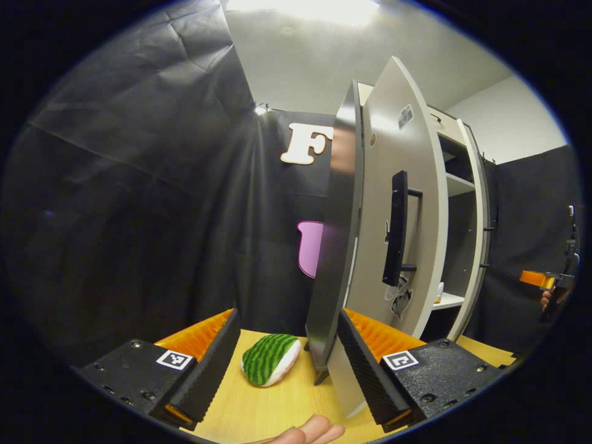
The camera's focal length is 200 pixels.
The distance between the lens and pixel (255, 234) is 932 millimeters.
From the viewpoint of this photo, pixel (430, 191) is 179 millimeters away.
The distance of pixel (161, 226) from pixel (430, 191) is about 515 millimeters.
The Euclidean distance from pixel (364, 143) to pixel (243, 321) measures 1020 millimeters.
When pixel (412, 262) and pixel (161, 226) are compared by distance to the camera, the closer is pixel (412, 262).
